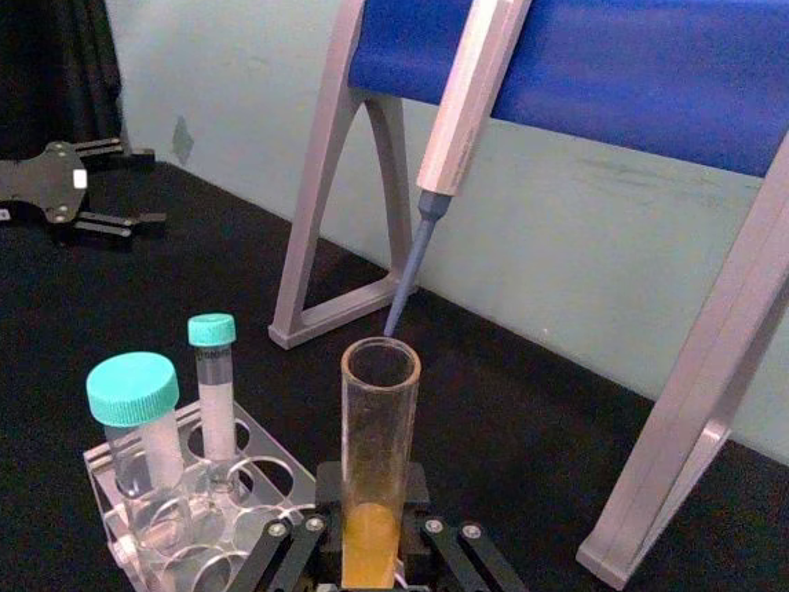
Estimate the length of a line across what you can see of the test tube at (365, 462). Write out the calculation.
Actual size ≈ 1.6 cm
Opposite edges: (342, 462), (406, 462)
Apparent size = 406 - 342 = 64 px
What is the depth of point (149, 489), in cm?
23.1
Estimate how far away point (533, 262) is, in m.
0.453
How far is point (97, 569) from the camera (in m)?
0.278
